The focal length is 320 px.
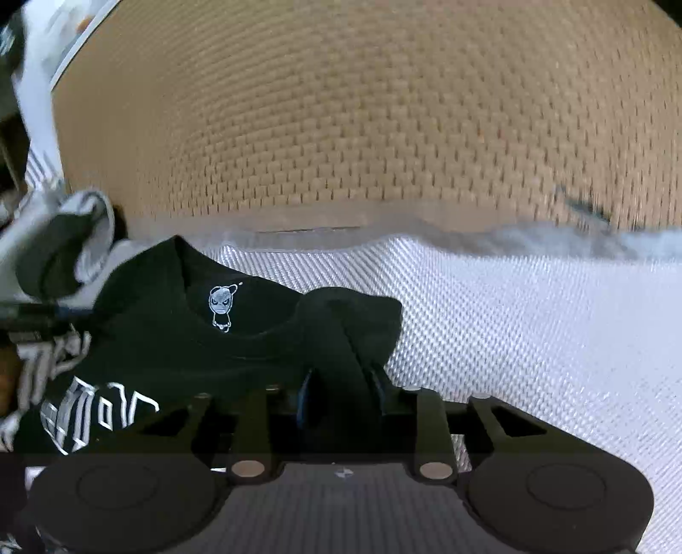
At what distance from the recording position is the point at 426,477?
0.053 m

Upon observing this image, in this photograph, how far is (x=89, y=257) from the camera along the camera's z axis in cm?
43.2

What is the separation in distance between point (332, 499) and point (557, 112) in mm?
244

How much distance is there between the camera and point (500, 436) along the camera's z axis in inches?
2.53

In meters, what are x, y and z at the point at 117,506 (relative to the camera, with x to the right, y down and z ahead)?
(-0.040, 0.037, 0.036)

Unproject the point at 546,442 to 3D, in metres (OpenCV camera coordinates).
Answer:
(0.048, 0.034, 0.058)

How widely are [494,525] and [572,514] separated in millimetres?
16

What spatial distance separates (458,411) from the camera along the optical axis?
0.083 metres

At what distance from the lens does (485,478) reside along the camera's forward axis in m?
0.050

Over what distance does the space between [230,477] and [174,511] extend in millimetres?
14

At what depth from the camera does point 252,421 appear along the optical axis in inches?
2.89

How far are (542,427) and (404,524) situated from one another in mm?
48

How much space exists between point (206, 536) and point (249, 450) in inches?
0.98

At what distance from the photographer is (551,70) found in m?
0.139

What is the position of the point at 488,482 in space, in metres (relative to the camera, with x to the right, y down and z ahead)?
(0.028, 0.035, 0.049)

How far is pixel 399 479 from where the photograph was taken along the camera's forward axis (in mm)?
53

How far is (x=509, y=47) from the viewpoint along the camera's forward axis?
5.65 inches

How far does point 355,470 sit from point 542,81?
242 millimetres
